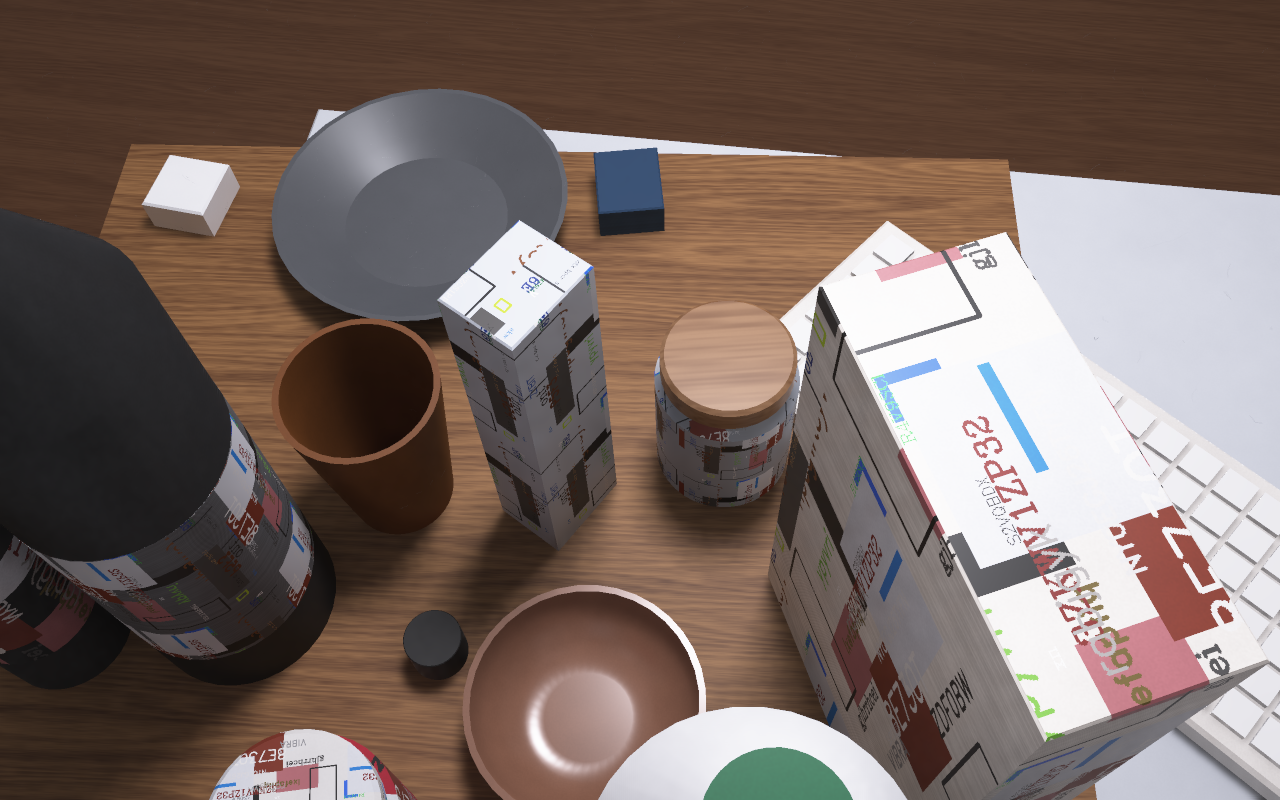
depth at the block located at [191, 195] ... 67.2 cm
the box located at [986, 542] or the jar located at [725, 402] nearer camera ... The box
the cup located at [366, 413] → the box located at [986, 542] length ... 35.0 cm
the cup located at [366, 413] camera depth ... 58.0 cm
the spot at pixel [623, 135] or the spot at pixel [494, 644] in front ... The spot at pixel [494, 644]
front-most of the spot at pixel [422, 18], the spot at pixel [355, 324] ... The spot at pixel [355, 324]
